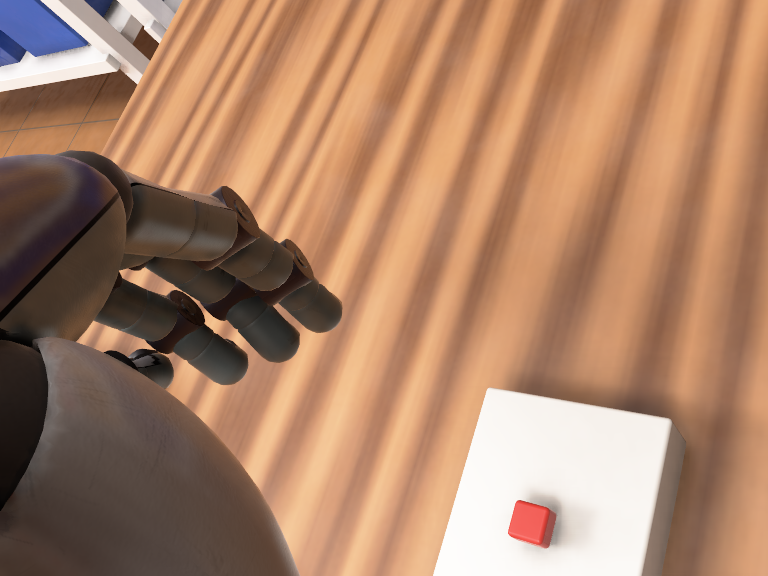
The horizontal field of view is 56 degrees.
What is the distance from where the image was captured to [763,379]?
33.2 centimetres

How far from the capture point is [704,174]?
39.5 cm

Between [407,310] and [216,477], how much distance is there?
0.37 m

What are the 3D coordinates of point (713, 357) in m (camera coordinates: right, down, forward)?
(0.159, 0.033, 0.348)

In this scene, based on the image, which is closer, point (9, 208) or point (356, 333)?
point (9, 208)

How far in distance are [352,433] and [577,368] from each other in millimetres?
140

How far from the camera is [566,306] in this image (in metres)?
0.40

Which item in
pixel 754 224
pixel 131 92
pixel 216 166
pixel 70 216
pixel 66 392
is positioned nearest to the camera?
pixel 66 392

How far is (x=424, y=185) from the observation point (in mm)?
500

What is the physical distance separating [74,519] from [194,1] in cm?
83.8

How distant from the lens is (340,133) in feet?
1.88

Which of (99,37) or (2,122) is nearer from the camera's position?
(99,37)

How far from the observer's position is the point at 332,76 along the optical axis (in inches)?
24.17

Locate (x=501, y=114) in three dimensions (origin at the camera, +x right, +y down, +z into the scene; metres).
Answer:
(0.080, -0.118, 0.493)

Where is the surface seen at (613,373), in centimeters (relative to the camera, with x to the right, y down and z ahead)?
(11.7, 4.4, 37.0)

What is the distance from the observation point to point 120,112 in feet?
8.79

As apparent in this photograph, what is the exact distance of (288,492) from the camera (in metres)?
0.44

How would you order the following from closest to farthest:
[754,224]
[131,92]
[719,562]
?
[719,562] → [754,224] → [131,92]

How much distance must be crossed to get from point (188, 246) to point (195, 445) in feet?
0.25

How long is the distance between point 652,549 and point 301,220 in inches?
13.52

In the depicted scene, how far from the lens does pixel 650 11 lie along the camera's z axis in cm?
46.7

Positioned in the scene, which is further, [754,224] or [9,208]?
[754,224]
